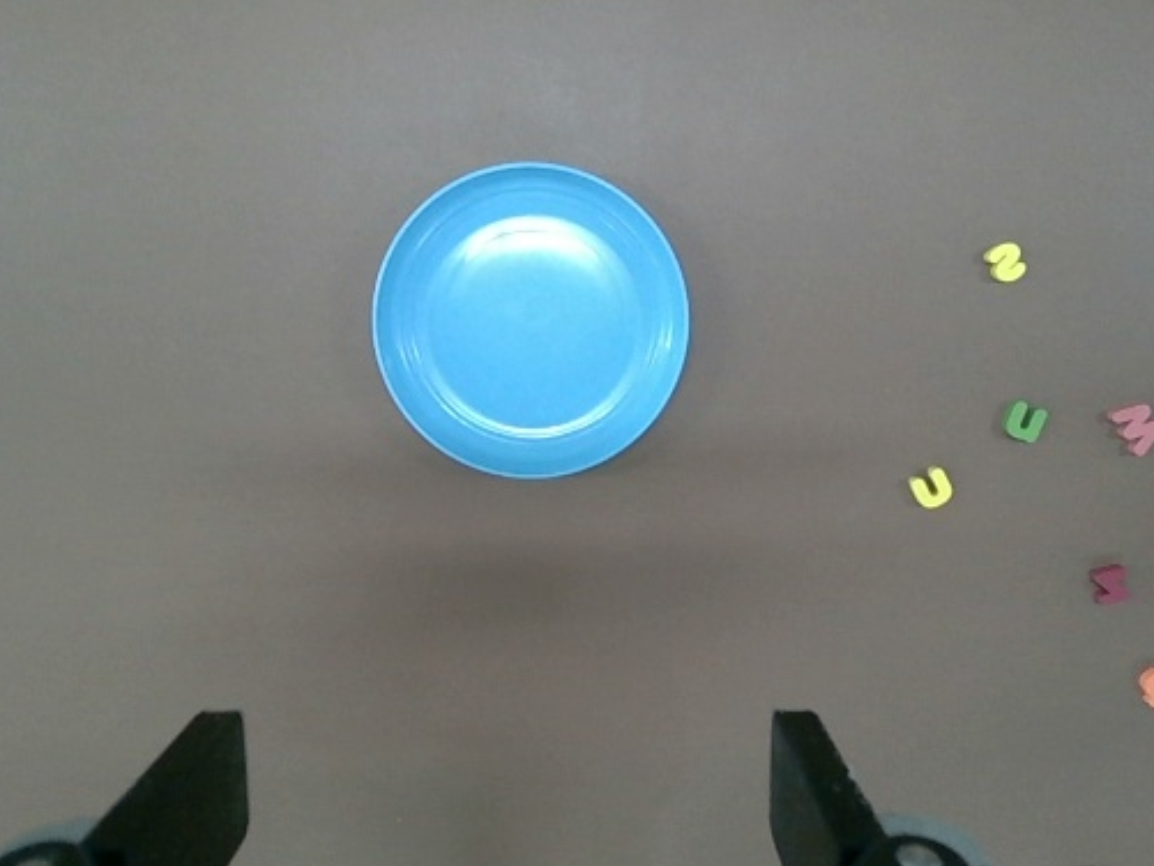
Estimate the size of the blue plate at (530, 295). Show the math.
Physical span ≈ 19.7 cm
Edge pixels: (530, 164), (530, 477)
Span in pixels = 477 − 164 = 313 px
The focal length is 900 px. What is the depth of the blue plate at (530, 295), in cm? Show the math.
Depth = focal length × physical span ÷ span in pixels = 900 × 19.7 ÷ 313 = 56.6 cm
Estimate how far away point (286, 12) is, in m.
0.553
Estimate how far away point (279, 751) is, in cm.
62.4
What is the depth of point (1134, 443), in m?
0.593
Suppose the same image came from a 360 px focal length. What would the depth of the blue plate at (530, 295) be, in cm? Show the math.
Depth = focal length × physical span ÷ span in pixels = 360 × 19.7 ÷ 313 = 22.7 cm
